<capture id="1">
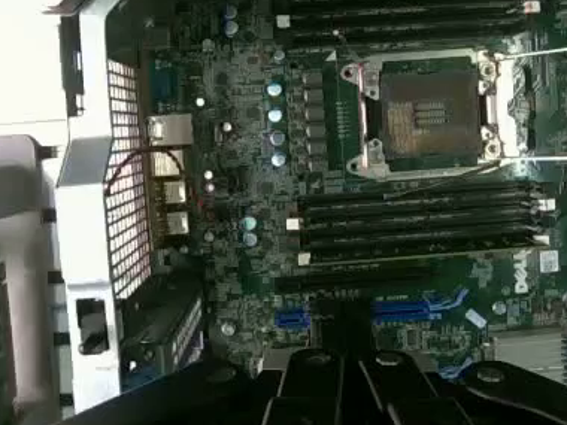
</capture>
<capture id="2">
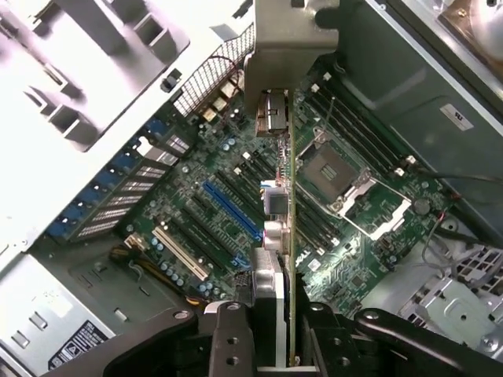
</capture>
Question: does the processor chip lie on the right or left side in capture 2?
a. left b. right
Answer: b

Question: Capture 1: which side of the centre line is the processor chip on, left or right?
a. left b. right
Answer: b

